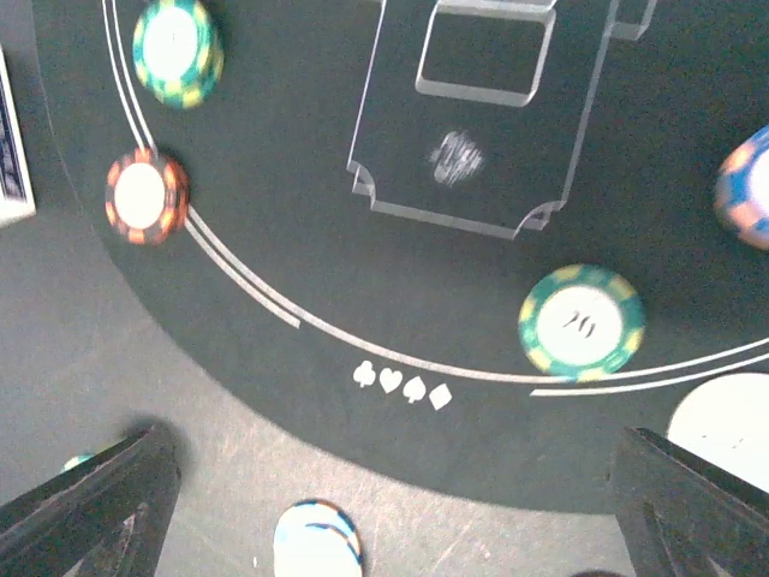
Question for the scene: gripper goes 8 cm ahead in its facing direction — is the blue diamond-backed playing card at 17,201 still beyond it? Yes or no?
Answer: yes
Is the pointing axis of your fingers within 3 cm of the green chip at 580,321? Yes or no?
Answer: no
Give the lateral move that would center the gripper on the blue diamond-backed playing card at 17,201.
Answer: left by 19.0 cm
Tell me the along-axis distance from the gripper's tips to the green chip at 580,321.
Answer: 7.2 cm
